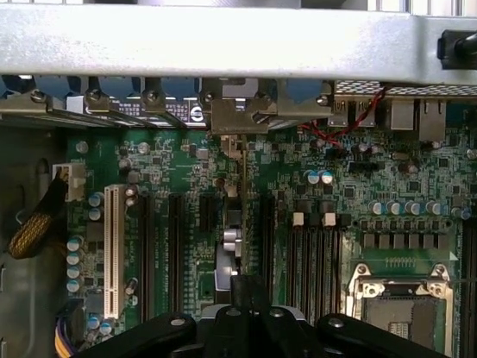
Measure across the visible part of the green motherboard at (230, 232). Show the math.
Physical span ≈ 27.2 cm
Edges: (69, 232), (461, 232)
Span in pixels = 461 - 69 = 392 px
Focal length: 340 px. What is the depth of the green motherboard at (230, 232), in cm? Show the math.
Depth = focal length · physical span / span in pixels = 340 · 27.2 / 392 = 23.6 cm
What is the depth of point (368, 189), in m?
0.234
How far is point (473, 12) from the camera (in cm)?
25.9
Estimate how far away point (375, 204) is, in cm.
22.7
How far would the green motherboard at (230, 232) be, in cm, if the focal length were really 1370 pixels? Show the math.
Depth = focal length · physical span / span in pixels = 1370 · 27.2 / 392 = 95.1 cm
